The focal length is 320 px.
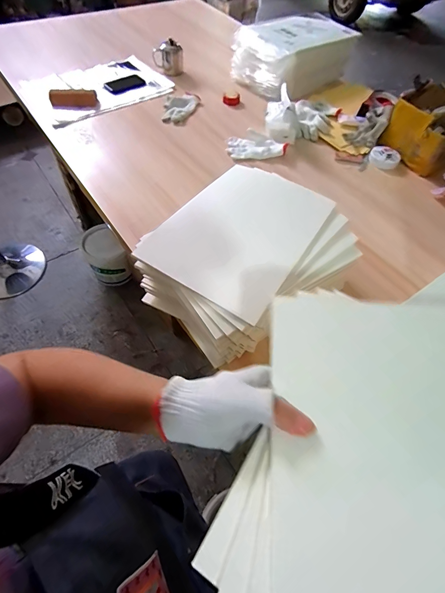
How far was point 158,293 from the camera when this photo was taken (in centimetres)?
69.6

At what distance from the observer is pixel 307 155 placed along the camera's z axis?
1205 mm

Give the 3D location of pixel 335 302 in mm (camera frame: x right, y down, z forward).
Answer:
(120, 6, 338)

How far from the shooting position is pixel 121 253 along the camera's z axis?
1770 mm

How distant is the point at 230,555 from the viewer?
0.741 feet

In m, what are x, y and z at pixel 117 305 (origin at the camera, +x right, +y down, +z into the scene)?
(-0.624, 0.055, 1.897)

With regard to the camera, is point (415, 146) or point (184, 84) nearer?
point (415, 146)

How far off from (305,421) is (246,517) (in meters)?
0.084

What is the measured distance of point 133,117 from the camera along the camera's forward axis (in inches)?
49.66

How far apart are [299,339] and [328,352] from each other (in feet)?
0.103

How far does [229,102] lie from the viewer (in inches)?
54.42

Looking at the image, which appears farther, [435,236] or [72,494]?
[435,236]

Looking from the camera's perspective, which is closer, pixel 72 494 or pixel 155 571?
pixel 72 494

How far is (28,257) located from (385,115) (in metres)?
2.215

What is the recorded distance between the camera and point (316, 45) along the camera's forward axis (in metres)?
1.464

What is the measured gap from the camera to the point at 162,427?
0.288 m

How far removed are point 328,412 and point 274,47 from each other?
63.08 inches

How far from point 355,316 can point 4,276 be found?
2102mm

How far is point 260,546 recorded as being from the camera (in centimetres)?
22.5

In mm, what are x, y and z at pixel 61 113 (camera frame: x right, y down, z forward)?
(-628, -716, 1247)

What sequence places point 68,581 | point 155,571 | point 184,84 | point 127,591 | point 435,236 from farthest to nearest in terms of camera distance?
point 184,84 > point 435,236 > point 155,571 > point 127,591 > point 68,581

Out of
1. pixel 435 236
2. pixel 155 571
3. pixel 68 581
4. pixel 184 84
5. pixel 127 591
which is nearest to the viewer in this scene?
pixel 68 581

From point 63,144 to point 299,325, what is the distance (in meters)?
1.173
